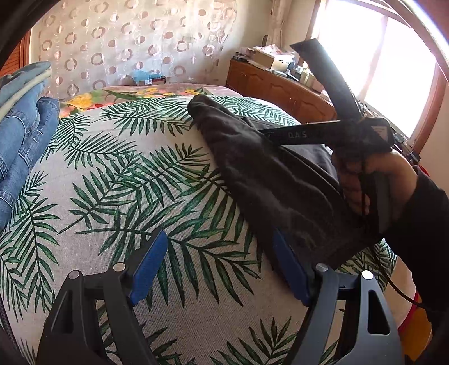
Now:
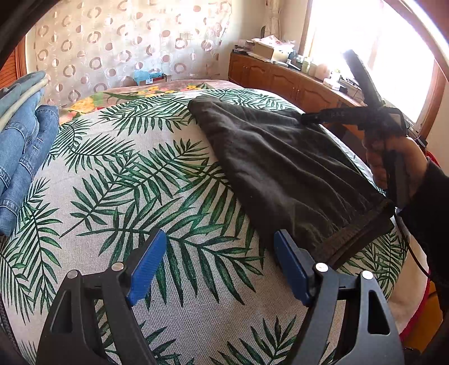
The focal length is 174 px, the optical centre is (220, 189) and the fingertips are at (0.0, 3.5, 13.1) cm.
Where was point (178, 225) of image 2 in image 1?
[180, 228]
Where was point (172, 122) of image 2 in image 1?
[174, 126]
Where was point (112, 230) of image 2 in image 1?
[113, 229]
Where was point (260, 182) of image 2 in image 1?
[259, 190]
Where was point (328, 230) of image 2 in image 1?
[321, 239]
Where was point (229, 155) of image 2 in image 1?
[230, 164]
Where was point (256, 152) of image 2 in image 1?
[256, 162]
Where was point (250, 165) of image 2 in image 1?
[250, 174]
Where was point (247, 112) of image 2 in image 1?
[247, 121]
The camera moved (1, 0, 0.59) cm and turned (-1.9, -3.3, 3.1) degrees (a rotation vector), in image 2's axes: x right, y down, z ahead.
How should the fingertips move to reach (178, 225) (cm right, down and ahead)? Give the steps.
In image 1: (180, 228)
Lens distortion: small
Corrected for the turn = (180, 228) rotated by (1.9, 3.3, -3.1) degrees = (193, 223)
Parallax in x = 193 - 178 = 15 px
Pixels from centre = 193 - 220 = -27 px
Depth = (focal length * move right - pixels from centre * move ahead) / parallax = (174 * 1 - (-27) * 0.59) / 15 = (174 - (-15.93)) / 15 = 189.93 / 15 = 12.7 cm
Right of the camera: about -3.2 cm
Down from the camera: about 2.7 cm
Offset = (right, down, depth) - fingertips = (-3.2, 2.7, 12.7) - (0.0, 3.5, 13.1) = (-3.2, -0.8, -0.4) cm
Between the fingers? maybe
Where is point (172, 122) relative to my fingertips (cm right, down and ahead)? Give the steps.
In image 1: (174, 126)
Lens distortion: small
Corrected for the turn = (174, 126) rotated by (1.9, 3.3, -3.1) degrees = (181, 123)
Parallax in x = 181 - 172 = 9 px, too small to triangulate
Depth: about 23.3 cm
Right of the camera: about -7.0 cm
Down from the camera: about -9.7 cm
Offset = (right, down, depth) - fingertips = (-7.0, -9.7, 23.3) - (0.0, 3.5, 13.1) = (-7.0, -13.2, 10.2) cm
Between the fingers? no
